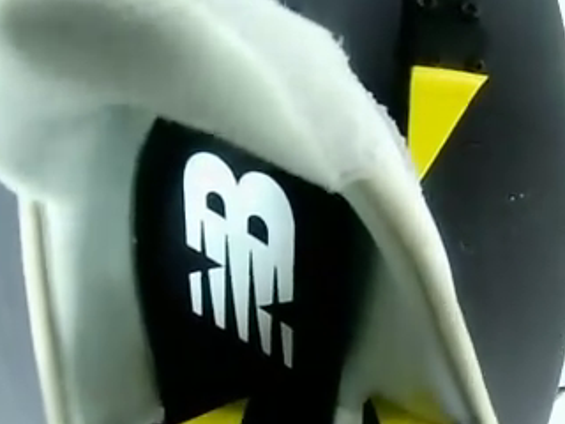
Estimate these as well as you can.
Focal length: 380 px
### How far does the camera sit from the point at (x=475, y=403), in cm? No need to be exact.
7 cm

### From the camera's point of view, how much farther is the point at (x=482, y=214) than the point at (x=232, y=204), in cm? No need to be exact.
3 cm

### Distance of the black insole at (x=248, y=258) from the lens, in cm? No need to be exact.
10 cm

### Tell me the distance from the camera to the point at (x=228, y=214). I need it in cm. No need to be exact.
9 cm

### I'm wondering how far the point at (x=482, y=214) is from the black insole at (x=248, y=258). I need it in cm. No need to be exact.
9 cm

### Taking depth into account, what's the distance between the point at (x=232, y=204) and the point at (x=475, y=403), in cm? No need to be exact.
8 cm

